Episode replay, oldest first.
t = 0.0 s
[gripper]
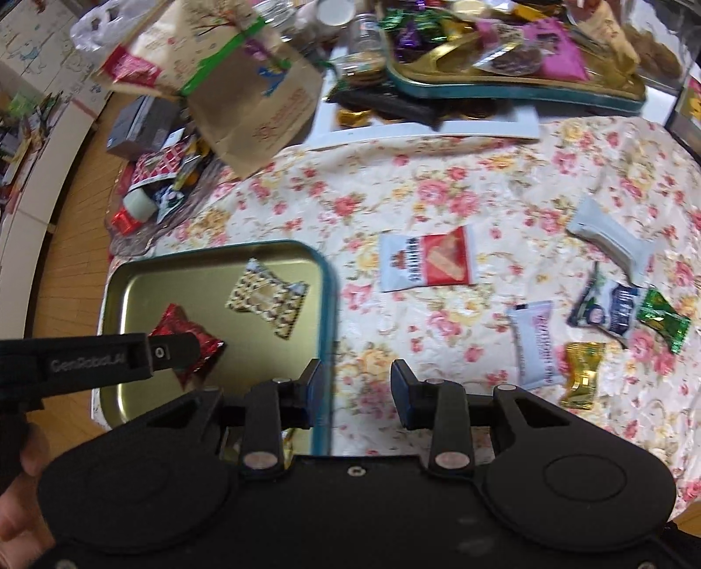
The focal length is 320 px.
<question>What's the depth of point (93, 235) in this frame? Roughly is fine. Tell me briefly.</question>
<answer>Looks like 991 mm.</answer>
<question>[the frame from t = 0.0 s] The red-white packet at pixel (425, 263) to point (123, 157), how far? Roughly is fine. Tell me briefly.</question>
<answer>roughly 481 mm</answer>
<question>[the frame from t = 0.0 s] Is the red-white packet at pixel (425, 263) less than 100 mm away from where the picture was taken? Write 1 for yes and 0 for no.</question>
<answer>0</answer>
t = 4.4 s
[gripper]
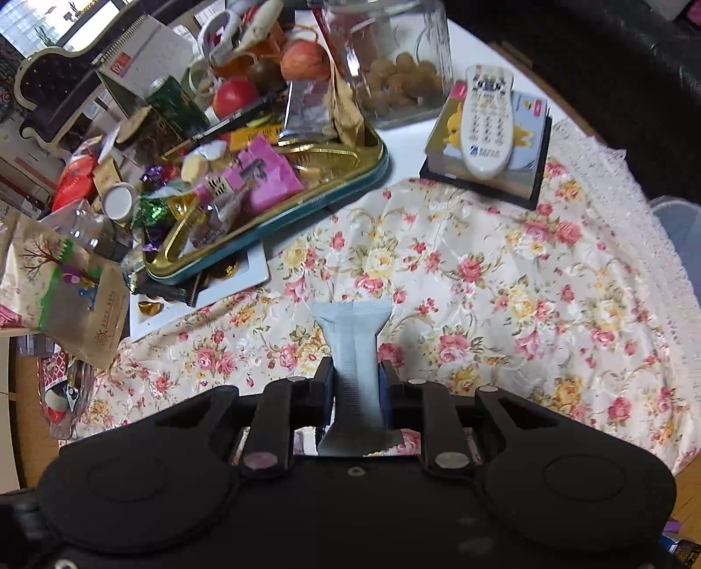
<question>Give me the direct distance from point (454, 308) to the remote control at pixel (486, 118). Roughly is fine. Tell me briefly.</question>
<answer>Around 182 mm.</answer>
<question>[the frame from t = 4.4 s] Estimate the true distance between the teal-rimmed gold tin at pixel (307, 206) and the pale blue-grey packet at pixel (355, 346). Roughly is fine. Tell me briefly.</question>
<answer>219 mm or so.</answer>
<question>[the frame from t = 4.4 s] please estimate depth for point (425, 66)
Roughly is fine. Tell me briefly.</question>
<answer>Roughly 297 mm from the viewpoint.</answer>
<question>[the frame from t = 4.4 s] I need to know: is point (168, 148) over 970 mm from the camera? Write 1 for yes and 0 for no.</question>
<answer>0</answer>
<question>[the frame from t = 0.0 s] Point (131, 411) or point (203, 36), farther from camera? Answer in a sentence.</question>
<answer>That would be point (131, 411).</answer>
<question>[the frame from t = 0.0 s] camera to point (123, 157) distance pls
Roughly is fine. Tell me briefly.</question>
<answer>Depth: 387 mm.</answer>
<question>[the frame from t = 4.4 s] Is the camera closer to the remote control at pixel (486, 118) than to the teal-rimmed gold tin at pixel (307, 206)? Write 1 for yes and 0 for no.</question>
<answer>1</answer>
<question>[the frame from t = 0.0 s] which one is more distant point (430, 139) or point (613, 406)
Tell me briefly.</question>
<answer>Looks like point (430, 139).</answer>
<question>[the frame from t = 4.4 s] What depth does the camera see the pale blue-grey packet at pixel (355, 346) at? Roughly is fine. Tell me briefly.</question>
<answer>About 131 mm from the camera.</answer>
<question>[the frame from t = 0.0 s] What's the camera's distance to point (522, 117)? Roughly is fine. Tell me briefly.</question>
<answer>Estimated at 254 mm.</answer>
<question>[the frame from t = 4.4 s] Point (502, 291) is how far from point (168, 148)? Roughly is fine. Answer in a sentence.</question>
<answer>It comes to 483 mm.</answer>
